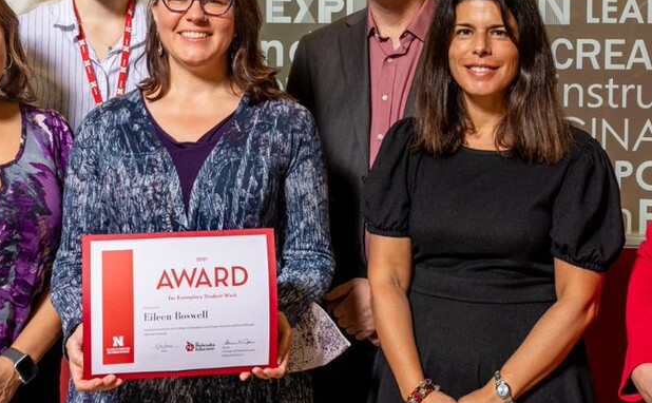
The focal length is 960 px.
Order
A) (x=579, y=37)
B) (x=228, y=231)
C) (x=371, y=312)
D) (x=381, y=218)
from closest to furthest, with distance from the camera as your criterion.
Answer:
1. (x=228, y=231)
2. (x=381, y=218)
3. (x=371, y=312)
4. (x=579, y=37)

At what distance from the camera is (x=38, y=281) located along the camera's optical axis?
2020 millimetres

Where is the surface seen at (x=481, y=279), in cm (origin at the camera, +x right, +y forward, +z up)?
(31, 192, -16)

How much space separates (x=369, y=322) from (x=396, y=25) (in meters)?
0.78

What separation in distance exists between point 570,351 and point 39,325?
107 cm

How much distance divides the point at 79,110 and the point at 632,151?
69.4 inches

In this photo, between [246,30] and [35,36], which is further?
[35,36]

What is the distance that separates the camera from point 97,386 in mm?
1657

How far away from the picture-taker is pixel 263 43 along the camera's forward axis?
10.9ft

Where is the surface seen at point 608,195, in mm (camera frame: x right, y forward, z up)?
(574, 1929, 11)

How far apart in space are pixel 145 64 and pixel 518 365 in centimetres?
124

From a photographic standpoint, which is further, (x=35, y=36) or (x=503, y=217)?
(x=35, y=36)

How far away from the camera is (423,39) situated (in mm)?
2472

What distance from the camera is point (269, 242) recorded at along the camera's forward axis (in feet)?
5.44

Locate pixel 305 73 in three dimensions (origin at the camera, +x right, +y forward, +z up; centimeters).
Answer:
(-6, 259, 35)

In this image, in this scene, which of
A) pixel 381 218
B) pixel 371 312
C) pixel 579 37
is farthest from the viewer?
pixel 579 37

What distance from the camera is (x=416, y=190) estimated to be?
199 centimetres

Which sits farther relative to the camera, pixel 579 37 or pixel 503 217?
pixel 579 37

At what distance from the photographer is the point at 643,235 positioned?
3154mm

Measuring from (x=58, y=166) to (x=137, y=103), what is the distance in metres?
0.28

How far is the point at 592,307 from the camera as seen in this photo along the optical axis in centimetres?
189

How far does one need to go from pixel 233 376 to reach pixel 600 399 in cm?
167

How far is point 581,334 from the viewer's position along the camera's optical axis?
190 centimetres
